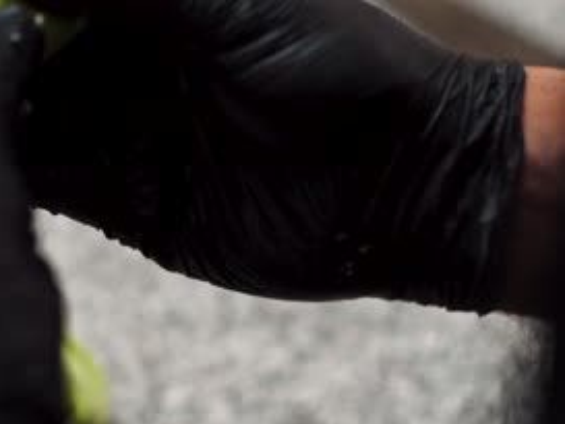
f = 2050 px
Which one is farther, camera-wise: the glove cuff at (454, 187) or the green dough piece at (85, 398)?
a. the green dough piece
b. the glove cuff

a. the green dough piece

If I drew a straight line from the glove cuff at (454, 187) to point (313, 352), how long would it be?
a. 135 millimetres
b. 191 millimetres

b. 191 millimetres

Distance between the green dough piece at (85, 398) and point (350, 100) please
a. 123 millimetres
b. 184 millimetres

b. 184 millimetres

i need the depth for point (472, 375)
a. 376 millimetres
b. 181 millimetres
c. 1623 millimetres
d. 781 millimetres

d. 781 millimetres

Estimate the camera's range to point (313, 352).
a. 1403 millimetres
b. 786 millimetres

b. 786 millimetres

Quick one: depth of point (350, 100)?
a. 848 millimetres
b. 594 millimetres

b. 594 millimetres

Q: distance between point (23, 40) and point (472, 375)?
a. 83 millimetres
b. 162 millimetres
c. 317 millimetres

c. 317 millimetres

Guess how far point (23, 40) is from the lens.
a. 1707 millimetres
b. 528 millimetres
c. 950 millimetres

b. 528 millimetres

